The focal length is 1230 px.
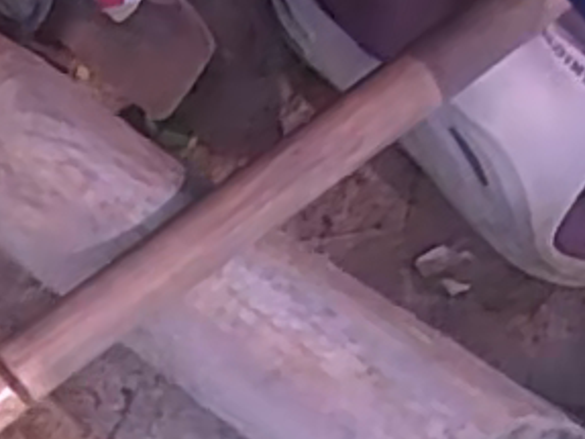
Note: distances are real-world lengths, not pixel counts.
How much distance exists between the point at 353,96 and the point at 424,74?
36 mm

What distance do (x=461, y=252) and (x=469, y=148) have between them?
0.068 m

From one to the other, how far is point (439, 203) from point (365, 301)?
0.647 ft

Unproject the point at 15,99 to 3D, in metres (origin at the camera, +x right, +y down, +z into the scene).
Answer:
(-0.134, -0.058, 0.588)

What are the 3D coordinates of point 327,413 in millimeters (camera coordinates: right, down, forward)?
(15, 82, 521)

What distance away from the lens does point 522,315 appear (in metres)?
0.691

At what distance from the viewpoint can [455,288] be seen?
0.700m

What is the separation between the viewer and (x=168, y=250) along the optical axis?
0.533m

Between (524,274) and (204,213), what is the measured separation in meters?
0.233

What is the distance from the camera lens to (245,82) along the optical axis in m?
0.749

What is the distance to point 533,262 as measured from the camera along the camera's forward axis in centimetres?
69.2

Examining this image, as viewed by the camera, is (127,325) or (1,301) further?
(1,301)

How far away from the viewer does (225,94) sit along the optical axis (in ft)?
2.466

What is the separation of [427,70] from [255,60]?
0.617 ft

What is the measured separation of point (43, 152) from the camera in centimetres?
57.4

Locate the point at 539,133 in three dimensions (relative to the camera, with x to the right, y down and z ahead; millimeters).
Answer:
(130, -45, 674)

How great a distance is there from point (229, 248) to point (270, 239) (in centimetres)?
2.6

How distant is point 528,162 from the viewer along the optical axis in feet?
2.184

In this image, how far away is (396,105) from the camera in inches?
22.65
